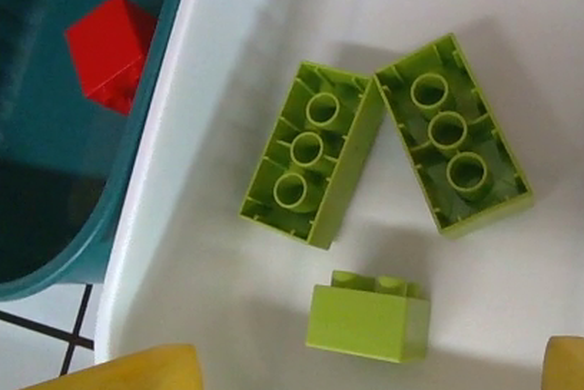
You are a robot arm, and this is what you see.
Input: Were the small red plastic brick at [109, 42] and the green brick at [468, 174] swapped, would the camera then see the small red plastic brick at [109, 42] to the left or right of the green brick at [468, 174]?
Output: right
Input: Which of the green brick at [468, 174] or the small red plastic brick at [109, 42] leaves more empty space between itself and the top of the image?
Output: the green brick
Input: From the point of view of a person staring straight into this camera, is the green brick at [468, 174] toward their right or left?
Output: left
